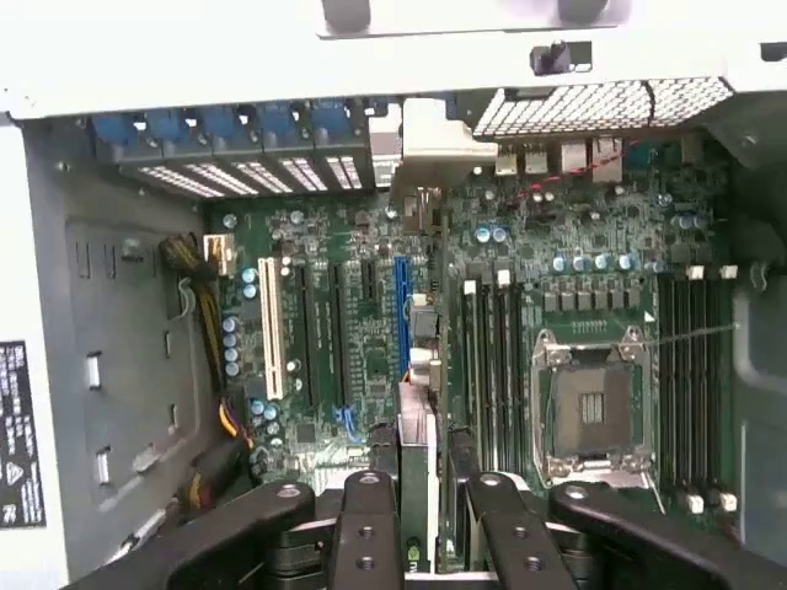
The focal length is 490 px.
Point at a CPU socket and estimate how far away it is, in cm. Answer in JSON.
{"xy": [592, 414], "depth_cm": 30.7}
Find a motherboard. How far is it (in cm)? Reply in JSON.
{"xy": [567, 275], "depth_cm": 30.3}
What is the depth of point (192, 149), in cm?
19.3
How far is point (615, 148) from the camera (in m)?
0.27
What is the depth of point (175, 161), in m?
0.20
